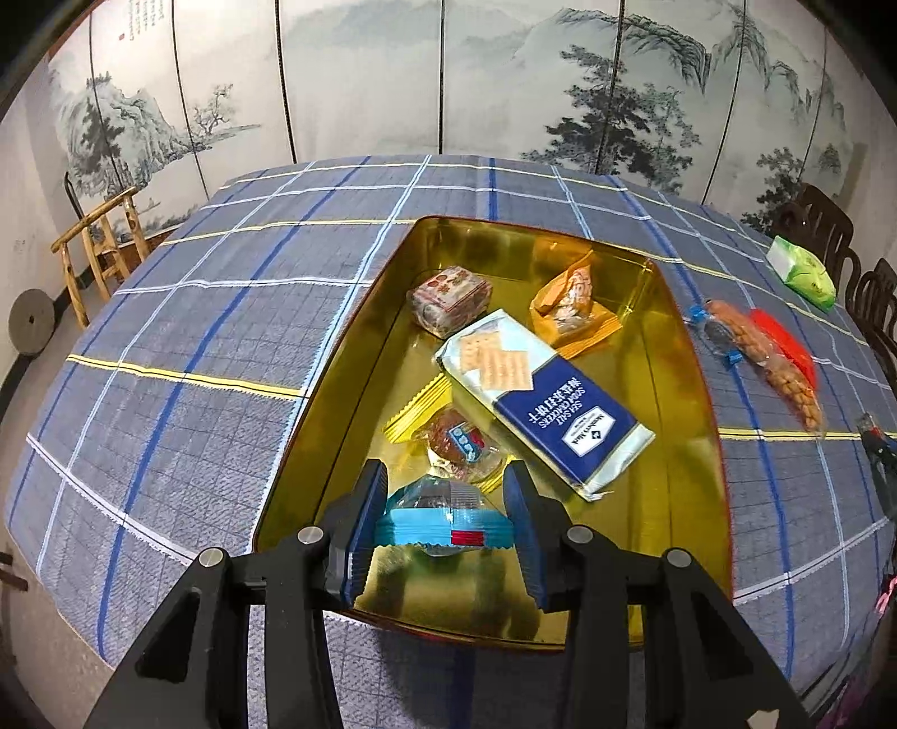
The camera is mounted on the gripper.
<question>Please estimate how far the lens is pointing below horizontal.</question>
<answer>49°.</answer>
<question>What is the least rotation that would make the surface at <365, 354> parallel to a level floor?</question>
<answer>88°.</answer>
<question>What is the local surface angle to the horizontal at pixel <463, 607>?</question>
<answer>0°.</answer>
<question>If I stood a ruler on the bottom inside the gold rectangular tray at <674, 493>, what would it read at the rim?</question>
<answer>46 mm.</answer>
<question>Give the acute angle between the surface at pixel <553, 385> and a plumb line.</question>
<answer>88°.</answer>
